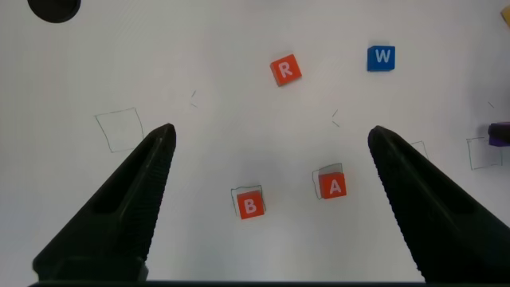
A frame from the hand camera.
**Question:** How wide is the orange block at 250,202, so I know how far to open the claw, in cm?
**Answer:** 3.0 centimeters

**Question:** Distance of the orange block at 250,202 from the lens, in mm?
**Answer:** 321 millimeters

